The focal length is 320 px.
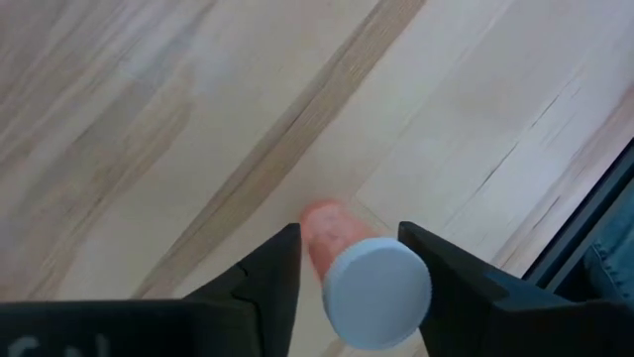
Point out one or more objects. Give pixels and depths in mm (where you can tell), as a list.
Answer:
- pink bottle (342,243)
- white cap (376,292): 69 mm

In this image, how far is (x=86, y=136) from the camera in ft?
0.358

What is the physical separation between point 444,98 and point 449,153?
2.3 cm

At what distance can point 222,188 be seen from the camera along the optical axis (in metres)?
0.121

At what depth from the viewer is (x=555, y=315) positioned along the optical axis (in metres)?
0.043

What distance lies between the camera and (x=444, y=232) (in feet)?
0.476

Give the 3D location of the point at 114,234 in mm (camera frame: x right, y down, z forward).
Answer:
(-75, 19, 115)

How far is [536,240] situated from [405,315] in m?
0.123

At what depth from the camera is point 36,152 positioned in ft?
0.350

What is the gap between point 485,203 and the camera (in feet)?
0.485

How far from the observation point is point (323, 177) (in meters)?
0.129

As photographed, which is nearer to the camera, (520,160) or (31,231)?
(31,231)

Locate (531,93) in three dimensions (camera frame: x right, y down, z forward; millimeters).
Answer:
(96, -40, 145)

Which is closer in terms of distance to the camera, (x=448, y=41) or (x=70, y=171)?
(x=70, y=171)

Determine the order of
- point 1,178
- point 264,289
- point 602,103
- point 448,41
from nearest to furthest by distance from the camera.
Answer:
point 264,289, point 1,178, point 448,41, point 602,103

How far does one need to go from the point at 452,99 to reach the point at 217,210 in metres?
0.107

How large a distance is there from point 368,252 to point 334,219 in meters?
0.051

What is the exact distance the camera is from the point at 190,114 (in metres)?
0.115
